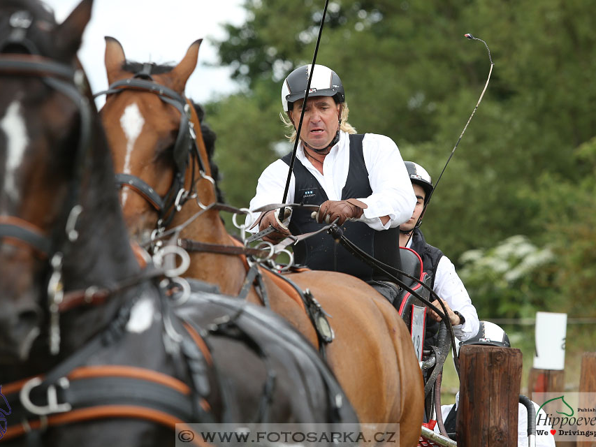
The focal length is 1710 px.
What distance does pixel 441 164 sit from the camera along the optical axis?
117ft

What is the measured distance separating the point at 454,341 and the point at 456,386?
1350 cm

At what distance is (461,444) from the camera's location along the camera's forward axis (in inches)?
411

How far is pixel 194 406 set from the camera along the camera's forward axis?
15.1 ft

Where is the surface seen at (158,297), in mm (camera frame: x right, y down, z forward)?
(-392, 210, 4830)

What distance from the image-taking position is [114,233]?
4622 millimetres

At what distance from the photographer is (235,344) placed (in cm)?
537

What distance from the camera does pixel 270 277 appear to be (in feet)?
27.6

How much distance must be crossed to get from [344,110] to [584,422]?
4.06 meters

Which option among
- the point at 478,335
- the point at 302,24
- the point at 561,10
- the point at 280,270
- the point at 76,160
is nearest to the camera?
the point at 76,160

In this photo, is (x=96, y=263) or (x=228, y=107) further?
(x=228, y=107)

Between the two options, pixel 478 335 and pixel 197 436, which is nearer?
pixel 197 436

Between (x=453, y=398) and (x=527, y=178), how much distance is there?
17259 mm

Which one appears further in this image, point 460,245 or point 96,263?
point 460,245

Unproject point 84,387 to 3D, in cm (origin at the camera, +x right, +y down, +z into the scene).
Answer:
(-54, 42, 435)

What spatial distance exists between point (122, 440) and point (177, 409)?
0.81 feet

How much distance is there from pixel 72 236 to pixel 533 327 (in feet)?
103

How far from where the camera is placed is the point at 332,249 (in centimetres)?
1063

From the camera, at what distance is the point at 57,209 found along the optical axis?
4.17m

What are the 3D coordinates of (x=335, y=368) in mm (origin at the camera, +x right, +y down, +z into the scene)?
(179, 686, 8111)

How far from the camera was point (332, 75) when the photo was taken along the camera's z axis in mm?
10587

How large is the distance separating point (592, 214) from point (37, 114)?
29.4 metres

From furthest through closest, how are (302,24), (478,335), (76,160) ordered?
(302,24)
(478,335)
(76,160)
